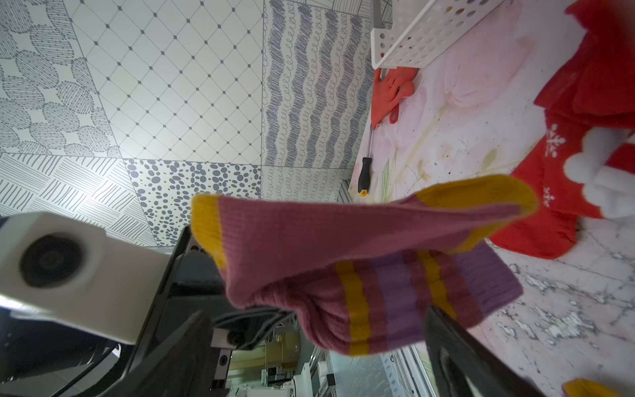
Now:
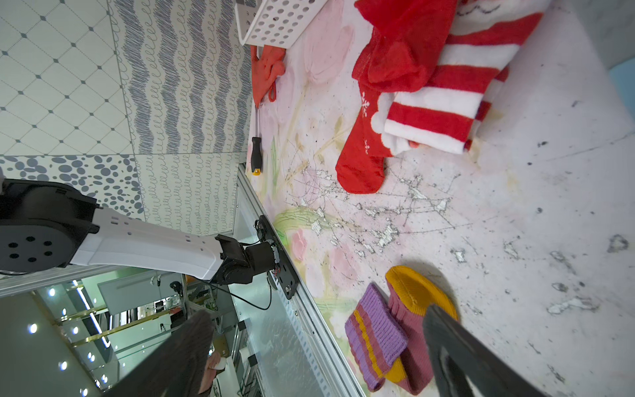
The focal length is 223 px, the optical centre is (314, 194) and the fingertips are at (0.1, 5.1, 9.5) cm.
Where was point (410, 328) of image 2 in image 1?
out of view
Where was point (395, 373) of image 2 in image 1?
out of view
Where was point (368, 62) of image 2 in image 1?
[572, 84]
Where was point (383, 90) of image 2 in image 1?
[600, 124]
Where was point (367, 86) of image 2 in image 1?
[566, 116]
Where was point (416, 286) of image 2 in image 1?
out of view
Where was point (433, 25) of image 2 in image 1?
out of view
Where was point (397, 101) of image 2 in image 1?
[632, 143]
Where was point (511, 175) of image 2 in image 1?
out of view
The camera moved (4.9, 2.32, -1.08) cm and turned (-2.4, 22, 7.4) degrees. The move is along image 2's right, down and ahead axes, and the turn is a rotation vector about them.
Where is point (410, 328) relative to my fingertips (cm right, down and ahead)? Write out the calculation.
In image 1: out of view, so can't triangulate
Estimated depth ≈ 24.5 cm
Right of the camera ≈ 10.6 cm
Down from the camera ≈ 13.8 cm
Offset = (right, down, depth) − fingertips = (10.6, 13.8, 24.5) − (0.1, 5.1, 9.5) = (10.5, 8.7, 15.0) cm
Is that point where the fingertips would close? no
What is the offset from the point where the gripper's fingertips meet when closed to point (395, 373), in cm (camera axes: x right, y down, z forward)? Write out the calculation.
In image 1: out of view, so can't triangulate
Estimated depth ≈ 24.9 cm
Right of the camera ≈ 9.1 cm
Down from the camera ≈ 18.7 cm
Offset = (right, down, depth) − fingertips = (9.1, 18.7, 24.9) − (0.1, 5.1, 9.5) = (9.0, 13.6, 15.4) cm
Is that point where the fingertips would close? no
